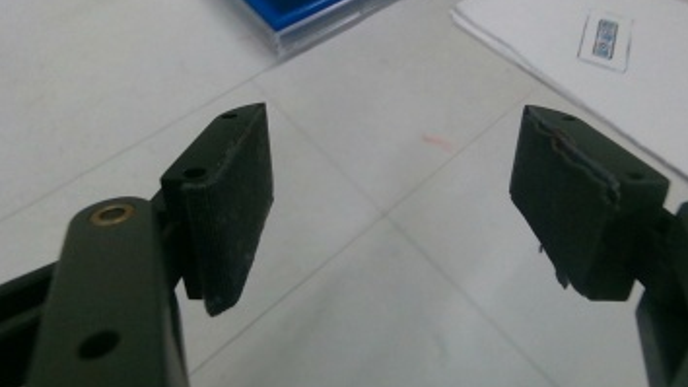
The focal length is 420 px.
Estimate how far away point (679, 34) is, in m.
0.22
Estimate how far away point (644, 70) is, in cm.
20.7
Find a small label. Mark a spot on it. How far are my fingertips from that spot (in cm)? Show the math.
Where the fingertips would meet: at (384, 156), depth: about 10.8 cm
Small label: at (607, 34), depth: about 22.0 cm
Forward = object depth - fingertip depth = 22.0 - 10.8 = 11.2 cm
Right of the fingertips: about 12.2 cm
Down from the fingertips: about -6.9 cm
Distance = sqrt(forward^2 + right^2 + down^2) = sqrt(11.2^2 + 12.2^2 + (-6.9)^2) = 17.9 cm
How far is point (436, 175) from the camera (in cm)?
17.4
